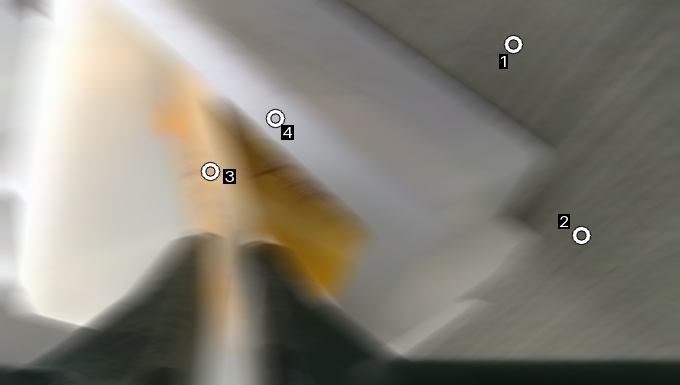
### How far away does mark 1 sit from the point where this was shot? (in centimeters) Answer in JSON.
{"answer_cm": 18.1}

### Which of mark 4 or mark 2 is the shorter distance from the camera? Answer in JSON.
{"answer": "mark 4"}

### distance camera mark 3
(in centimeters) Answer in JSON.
{"answer_cm": 15.6}

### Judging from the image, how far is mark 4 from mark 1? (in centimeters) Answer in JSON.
{"answer_cm": 8.1}

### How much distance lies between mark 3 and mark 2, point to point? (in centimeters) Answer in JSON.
{"answer_cm": 9.6}

